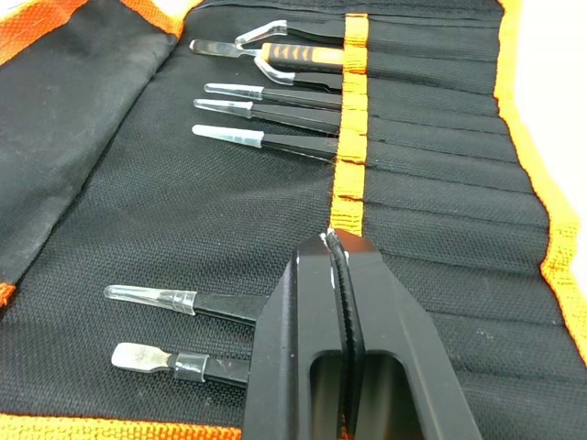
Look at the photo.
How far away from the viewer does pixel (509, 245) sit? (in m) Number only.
0.108
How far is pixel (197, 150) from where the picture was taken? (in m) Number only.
0.132
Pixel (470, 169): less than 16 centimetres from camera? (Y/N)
Y
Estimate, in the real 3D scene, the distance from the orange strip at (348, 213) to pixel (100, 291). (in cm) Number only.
7.5
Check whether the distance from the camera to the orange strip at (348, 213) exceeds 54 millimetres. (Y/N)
Y
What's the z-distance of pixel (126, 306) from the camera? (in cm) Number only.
9.6
